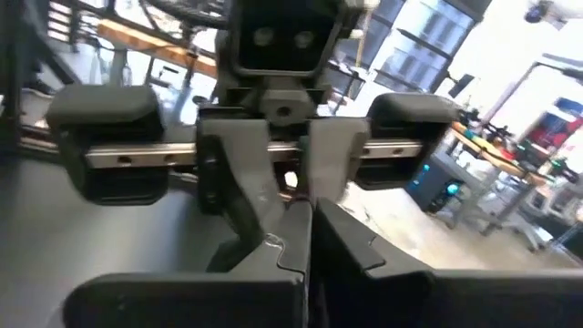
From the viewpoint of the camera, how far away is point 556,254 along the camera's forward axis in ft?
12.34

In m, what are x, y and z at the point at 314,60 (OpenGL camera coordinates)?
(0.012, 0.049, -0.145)

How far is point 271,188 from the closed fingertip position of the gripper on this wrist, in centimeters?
2.3

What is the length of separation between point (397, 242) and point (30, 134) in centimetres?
246.4

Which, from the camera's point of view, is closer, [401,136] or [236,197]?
[236,197]

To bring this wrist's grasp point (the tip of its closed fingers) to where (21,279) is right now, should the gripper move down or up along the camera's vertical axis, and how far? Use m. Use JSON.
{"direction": "down", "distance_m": 0.125}

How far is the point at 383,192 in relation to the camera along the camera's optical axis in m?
3.19

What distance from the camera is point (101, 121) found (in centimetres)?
11.3

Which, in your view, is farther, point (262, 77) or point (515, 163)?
point (515, 163)

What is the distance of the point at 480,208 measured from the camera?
11.071 ft

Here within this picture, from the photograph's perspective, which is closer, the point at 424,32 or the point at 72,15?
the point at 72,15

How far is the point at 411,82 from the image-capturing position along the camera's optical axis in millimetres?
5127

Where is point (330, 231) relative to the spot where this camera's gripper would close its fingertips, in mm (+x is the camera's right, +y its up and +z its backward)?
(1, -1, 27)

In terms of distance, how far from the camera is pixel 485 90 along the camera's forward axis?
4334 millimetres

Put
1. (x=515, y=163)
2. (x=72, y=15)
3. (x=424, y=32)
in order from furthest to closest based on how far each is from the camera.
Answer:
1. (x=424, y=32)
2. (x=515, y=163)
3. (x=72, y=15)

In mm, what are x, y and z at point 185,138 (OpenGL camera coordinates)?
(-51, 11, -144)

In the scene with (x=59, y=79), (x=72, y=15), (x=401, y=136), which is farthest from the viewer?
(x=72, y=15)

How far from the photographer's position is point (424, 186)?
3.28 metres

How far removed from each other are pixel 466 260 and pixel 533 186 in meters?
1.19

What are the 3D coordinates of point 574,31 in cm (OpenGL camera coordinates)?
(423.8, 192.3, -436.2)

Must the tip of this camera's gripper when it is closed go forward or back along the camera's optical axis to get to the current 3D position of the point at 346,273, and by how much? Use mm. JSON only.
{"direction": "back", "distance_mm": 39}

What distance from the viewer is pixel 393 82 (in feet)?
16.76

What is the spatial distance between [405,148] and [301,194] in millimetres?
72

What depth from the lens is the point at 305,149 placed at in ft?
0.44

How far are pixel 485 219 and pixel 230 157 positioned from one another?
12.955 feet

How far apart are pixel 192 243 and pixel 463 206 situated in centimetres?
334.0
